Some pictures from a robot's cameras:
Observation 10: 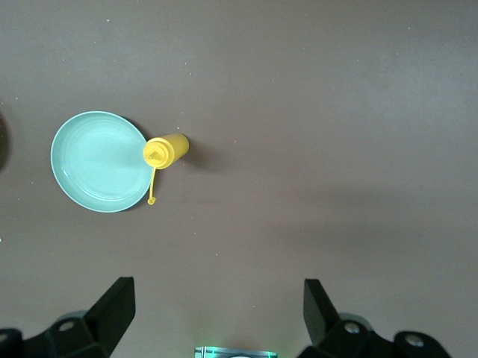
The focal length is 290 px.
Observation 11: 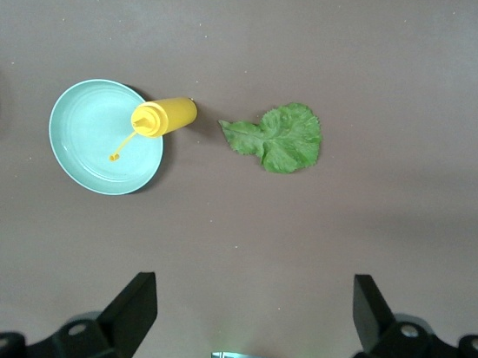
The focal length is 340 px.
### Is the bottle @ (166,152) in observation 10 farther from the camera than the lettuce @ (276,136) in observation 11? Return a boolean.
false

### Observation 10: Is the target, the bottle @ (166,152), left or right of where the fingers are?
left

